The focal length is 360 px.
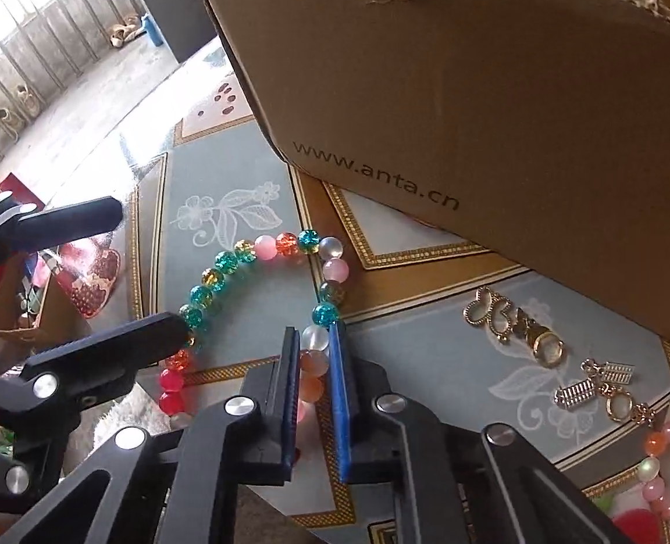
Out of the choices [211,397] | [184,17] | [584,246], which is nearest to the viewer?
[584,246]

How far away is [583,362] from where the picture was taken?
0.108 metres

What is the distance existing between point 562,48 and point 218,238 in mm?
152

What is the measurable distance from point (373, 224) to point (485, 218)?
0.049 m

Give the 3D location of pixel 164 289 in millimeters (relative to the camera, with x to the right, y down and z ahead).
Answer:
(-78, 9, 152)

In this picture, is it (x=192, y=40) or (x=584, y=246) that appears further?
(x=192, y=40)

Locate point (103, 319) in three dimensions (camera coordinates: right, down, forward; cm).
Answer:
(-11.5, 2.6, 15.1)

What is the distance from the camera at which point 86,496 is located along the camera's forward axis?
0.048 m

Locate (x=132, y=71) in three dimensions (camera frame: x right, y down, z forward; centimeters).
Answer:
(-96.3, -96.0, 131.7)

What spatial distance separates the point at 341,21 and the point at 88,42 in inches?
96.96

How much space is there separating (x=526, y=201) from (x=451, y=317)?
0.164 feet

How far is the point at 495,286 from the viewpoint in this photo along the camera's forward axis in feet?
0.420

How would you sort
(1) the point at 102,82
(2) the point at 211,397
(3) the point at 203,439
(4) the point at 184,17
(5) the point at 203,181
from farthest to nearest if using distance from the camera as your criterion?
1. (1) the point at 102,82
2. (4) the point at 184,17
3. (5) the point at 203,181
4. (2) the point at 211,397
5. (3) the point at 203,439

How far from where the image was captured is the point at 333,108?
113 mm

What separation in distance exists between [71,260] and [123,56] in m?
2.015

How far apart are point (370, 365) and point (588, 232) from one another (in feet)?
0.263

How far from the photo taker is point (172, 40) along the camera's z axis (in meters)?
1.121

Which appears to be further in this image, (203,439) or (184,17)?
(184,17)

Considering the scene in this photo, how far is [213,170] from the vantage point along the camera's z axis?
182 mm

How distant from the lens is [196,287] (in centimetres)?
14.3

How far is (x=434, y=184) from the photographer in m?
0.119

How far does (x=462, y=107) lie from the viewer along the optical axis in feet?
0.281

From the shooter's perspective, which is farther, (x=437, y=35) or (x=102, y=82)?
(x=102, y=82)
